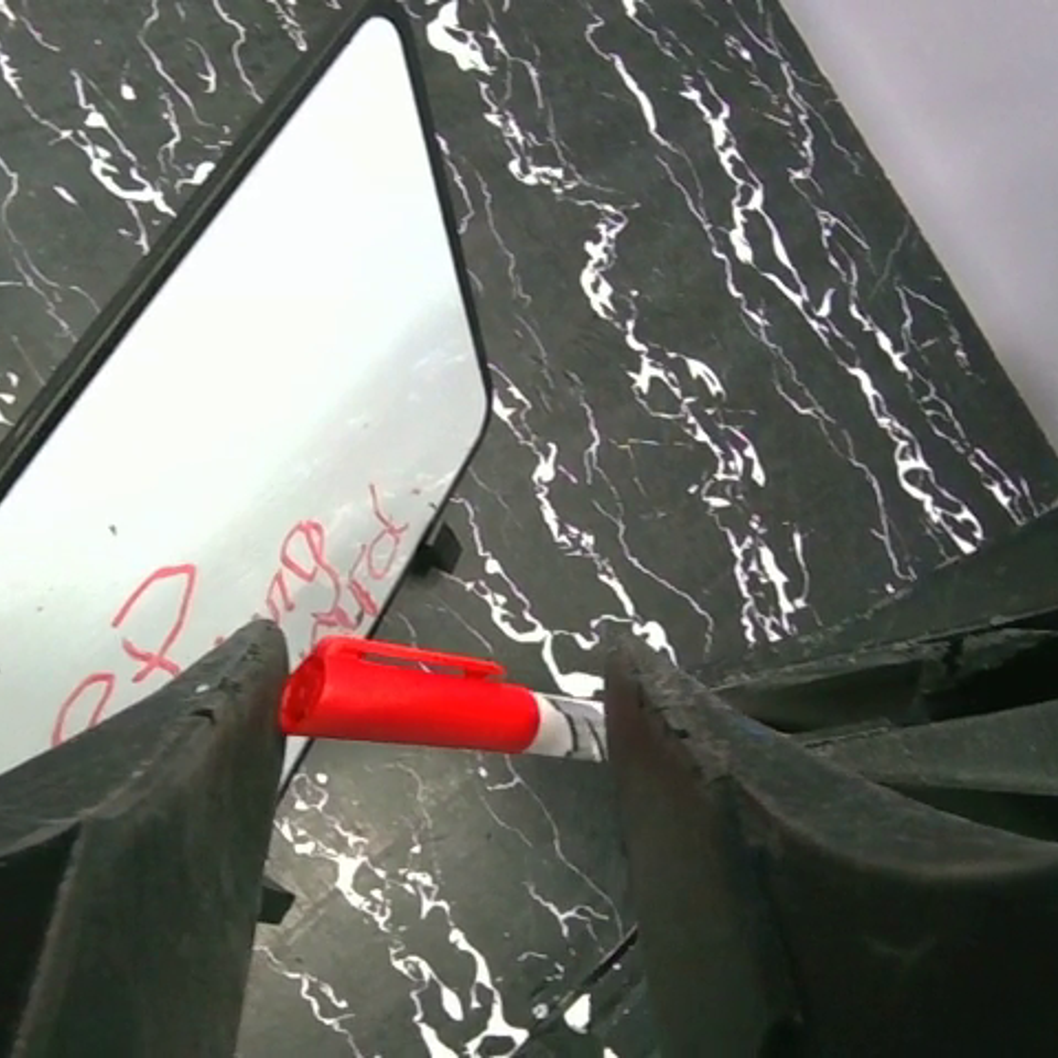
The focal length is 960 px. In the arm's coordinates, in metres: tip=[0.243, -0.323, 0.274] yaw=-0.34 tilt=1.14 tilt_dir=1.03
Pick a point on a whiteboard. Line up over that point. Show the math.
Whiteboard: at (225, 497)
Where the gripper would land: (443, 651)
Error right in the picture ~ -0.015 m
Error up in the picture ~ 0.053 m
Picture right, in the arm's axes = (cos(yaw), sin(yaw)) = (cos(-0.34), sin(-0.34)) = (0.943, -0.333)
Picture up, in the arm's axes = (-sin(yaw), cos(yaw)) = (0.333, 0.943)
Move = error right * picture right + error up * picture up = -0.015 * (0.943, -0.333) + 0.053 * (0.333, 0.943) = (0.004, 0.055) m
Goal = tip + move = (0.243, -0.323) + (0.004, 0.055) = (0.247, -0.268) m
Length of the move = sqrt(0.004**2 + 0.055**2) = 0.055 m
Lined up already (within 0.02 m)? 0.055 >= 0.02, so no
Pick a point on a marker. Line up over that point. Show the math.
Marker: at (362, 695)
Where the gripper would land: (443, 651)
Error right in the picture ~ -0.015 m
Error up in the picture ~ -0.008 m
Picture right, in the arm's axes = (cos(yaw), sin(yaw)) = (cos(-0.34), sin(-0.34)) = (0.943, -0.333)
Picture up, in the arm's axes = (-sin(yaw), cos(yaw)) = (0.333, 0.943)
Move = error right * picture right + error up * picture up = -0.015 * (0.943, -0.333) + (-0.008) * (0.333, 0.943) = (-0.017, -0.003) m
Goal = tip + move = (0.243, -0.323) + (-0.017, -0.003) = (0.226, -0.326) m
Length of the move = sqrt((-0.017)**2 + (-0.003)**2) = 0.017 m
Lined up already (within 0.02 m)? 0.017 < 0.02, so yes
